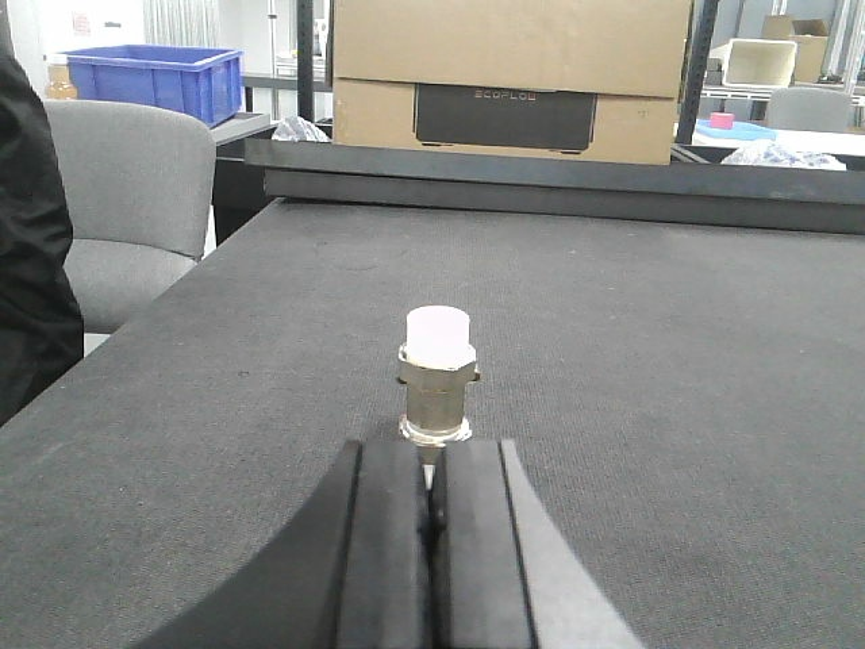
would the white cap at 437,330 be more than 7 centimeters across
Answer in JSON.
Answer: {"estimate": false}
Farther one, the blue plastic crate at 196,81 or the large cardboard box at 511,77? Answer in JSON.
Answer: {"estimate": "blue plastic crate"}
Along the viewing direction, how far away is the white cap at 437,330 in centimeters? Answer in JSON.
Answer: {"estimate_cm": 32.5}
